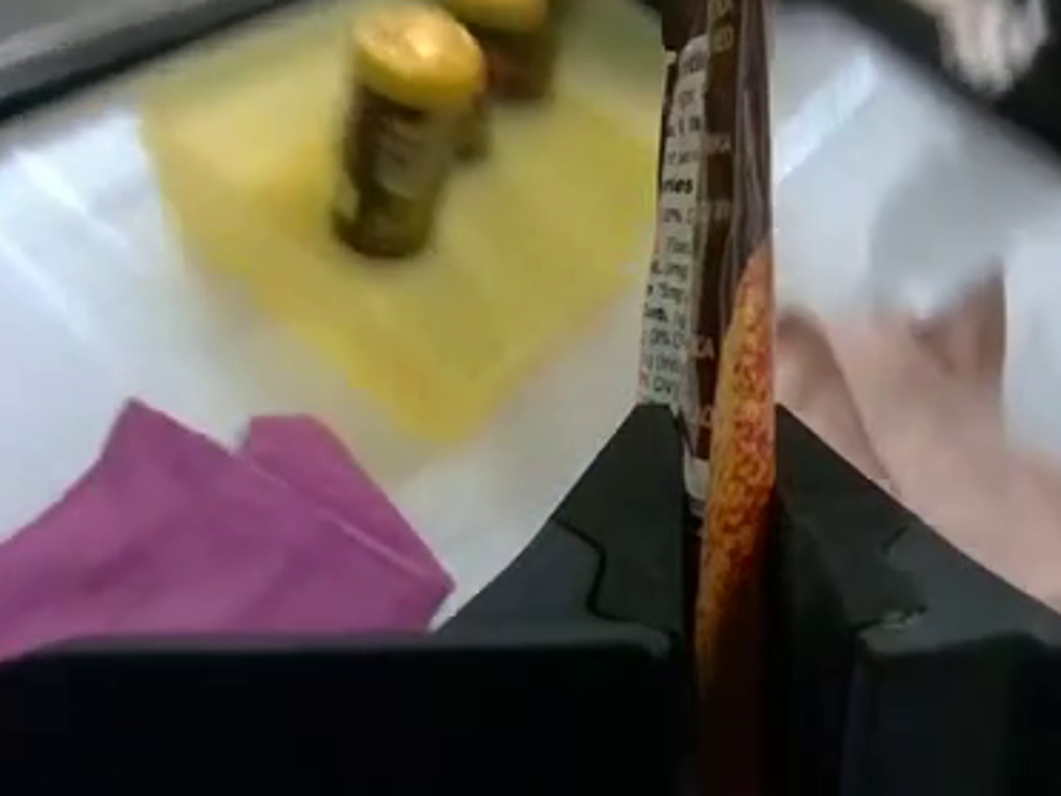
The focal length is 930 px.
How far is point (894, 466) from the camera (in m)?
0.41
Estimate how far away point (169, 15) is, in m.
0.47
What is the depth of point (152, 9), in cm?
46.4
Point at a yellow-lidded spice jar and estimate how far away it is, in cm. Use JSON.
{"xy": [417, 55], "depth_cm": 35.7}
